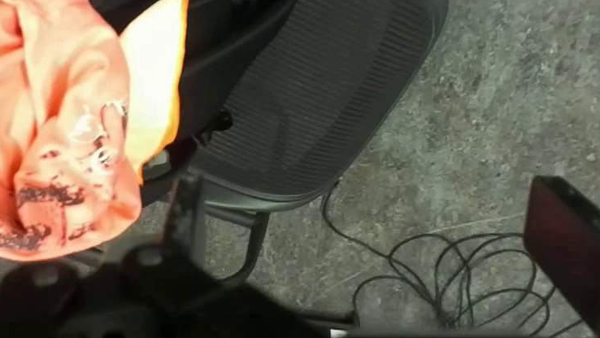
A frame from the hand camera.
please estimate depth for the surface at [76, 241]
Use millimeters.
463 mm
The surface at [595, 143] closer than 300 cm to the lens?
yes
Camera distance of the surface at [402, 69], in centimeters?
95.2 cm
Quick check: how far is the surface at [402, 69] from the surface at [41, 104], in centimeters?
63.6 cm
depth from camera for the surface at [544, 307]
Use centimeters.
190.1 cm
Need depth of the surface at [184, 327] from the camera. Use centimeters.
9.6 cm
